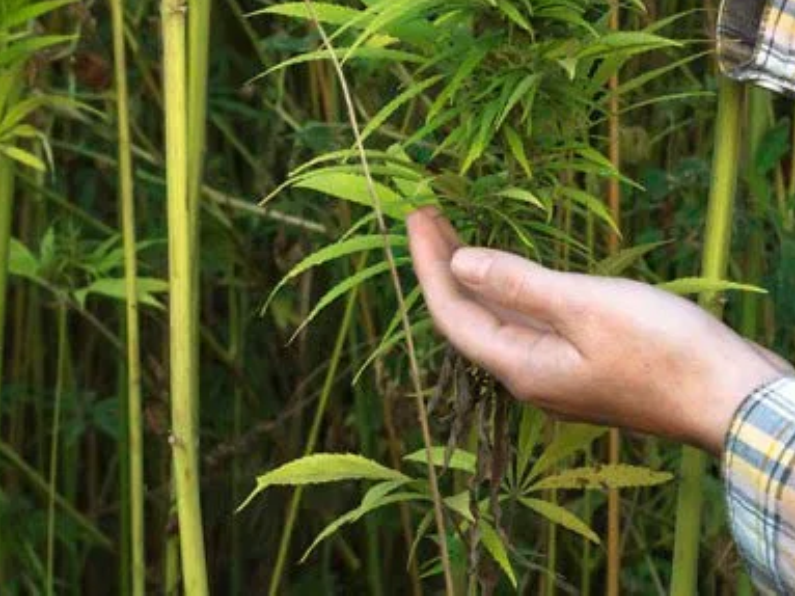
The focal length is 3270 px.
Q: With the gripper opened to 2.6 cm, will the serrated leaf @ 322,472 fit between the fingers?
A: Yes
